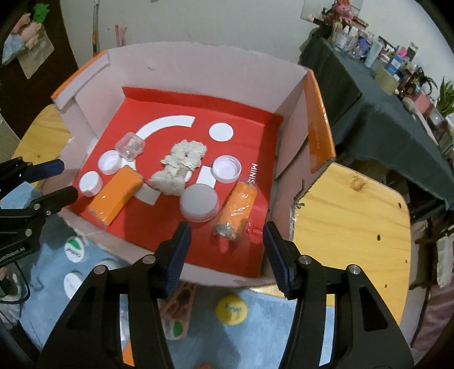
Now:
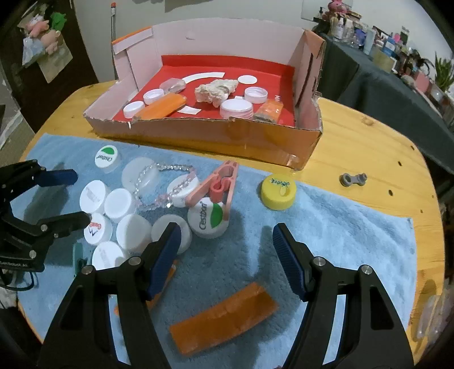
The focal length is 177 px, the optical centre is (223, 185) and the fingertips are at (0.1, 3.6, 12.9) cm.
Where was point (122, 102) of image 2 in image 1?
[79, 159]
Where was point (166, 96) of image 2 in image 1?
[121, 172]
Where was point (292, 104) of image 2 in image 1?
[271, 176]
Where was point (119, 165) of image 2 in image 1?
[85, 261]
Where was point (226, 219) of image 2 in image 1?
[185, 333]
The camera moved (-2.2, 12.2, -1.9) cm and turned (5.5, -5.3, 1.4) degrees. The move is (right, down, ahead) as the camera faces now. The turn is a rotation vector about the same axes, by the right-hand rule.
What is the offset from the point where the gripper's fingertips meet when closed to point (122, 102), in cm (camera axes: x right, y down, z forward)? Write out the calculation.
In image 1: (79, 159)
Lens distortion: too large to triangulate
Depth by eye ≈ 23.4 cm
Right of the camera ≈ -16.8 cm
Down from the camera ≈ -13.9 cm
Offset = (right, down, depth) − fingertips = (-16.8, -13.9, 23.4) − (0.1, 3.6, 12.9) = (-16.9, -17.5, 10.5) cm
Between the fingers? no
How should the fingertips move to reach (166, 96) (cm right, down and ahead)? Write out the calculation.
In image 1: (121, 172)
Lens distortion: too large to triangulate
Depth by eye ≈ 20.1 cm
Right of the camera ≈ -7.4 cm
Down from the camera ≈ -11.7 cm
Offset = (right, down, depth) − fingertips = (-7.4, -11.7, 20.1) − (0.1, 3.6, 12.9) = (-7.5, -15.3, 7.2) cm
Between the fingers? no
